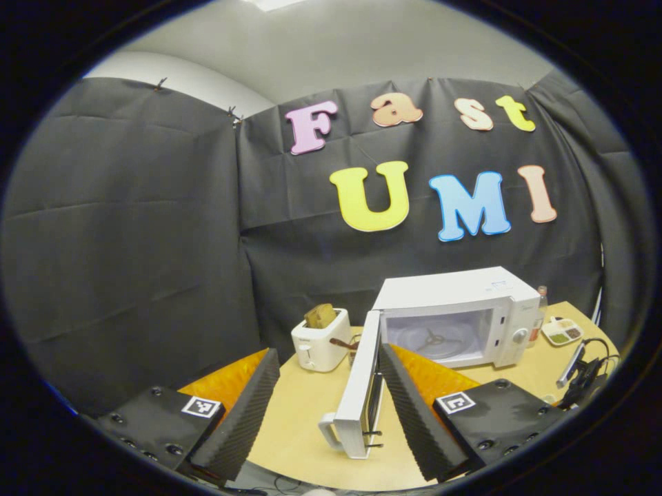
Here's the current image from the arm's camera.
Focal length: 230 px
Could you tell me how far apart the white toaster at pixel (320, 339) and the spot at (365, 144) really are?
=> roughly 990 mm
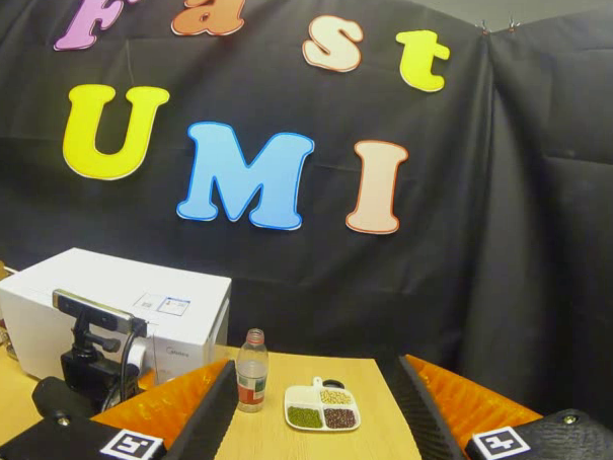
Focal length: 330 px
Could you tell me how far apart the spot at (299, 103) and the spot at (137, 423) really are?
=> roughly 922 mm
